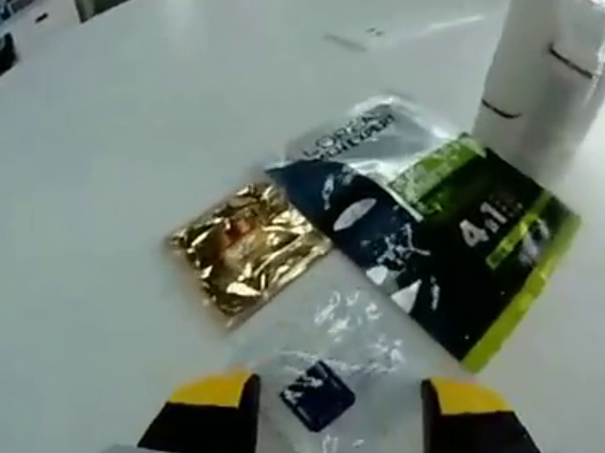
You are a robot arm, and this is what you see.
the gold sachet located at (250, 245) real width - 5.9 cm
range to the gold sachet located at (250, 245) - 15.9 cm
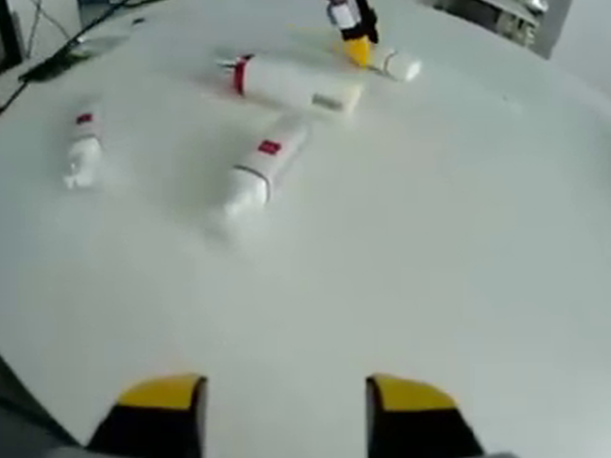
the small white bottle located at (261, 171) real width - 2.9 cm
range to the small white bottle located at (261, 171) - 23.4 cm
